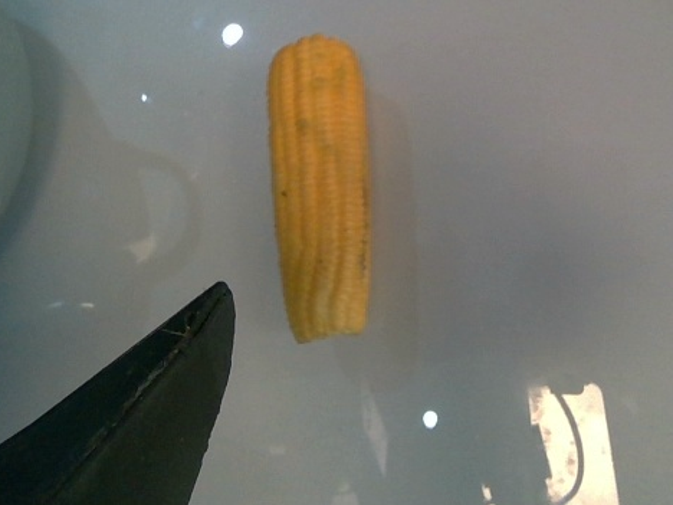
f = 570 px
1. Determine the physical width of the corn at (x=317, y=114). In cm, please. Answer in a sentence.
It's about 5 centimetres across.
2. Measure the corn at (x=317, y=114) for me, longest side. In cm, please. Tell me briefly.
Best guess, 15 centimetres.
3. Range to the corn at (x=317, y=114)? In cm, please. Tell me briefly.
28 centimetres, roughly.
